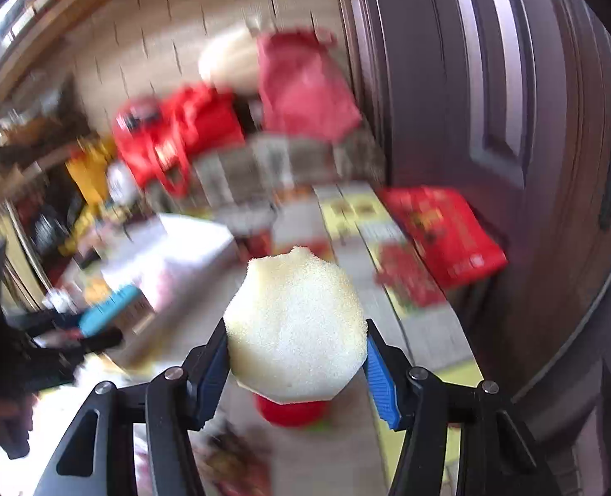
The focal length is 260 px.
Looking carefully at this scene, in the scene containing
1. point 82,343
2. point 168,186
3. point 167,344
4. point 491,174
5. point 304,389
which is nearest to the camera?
point 304,389

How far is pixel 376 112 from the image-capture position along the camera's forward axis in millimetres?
675

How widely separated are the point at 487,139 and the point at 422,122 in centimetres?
20.4

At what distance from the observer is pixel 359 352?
10.1 cm

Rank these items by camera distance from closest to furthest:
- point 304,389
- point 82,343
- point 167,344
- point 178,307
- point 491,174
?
point 304,389, point 82,343, point 167,344, point 178,307, point 491,174

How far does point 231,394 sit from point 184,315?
0.16 meters

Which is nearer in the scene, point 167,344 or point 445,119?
point 167,344

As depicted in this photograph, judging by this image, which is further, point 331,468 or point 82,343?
point 331,468

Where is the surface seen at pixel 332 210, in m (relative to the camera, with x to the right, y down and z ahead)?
(0.058, -0.080, 0.539)

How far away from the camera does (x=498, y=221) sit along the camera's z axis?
0.47 m

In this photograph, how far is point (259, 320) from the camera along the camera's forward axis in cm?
10.6

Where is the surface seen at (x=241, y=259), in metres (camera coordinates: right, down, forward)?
(-0.115, 0.020, 0.456)

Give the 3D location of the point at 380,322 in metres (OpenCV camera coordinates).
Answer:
(0.094, 0.092, 0.302)

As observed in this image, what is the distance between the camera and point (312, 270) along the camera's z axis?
12.0 centimetres

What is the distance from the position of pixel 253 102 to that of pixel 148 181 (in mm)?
424

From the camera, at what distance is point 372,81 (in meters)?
0.62

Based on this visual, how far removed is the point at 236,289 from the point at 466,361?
341 mm

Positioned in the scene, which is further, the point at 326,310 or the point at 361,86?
the point at 361,86

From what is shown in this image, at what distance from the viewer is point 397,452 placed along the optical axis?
0.572 feet

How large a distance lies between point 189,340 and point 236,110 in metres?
0.72

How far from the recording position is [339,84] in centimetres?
56.9

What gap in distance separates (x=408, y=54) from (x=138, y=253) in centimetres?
83.5

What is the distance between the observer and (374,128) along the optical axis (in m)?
0.71
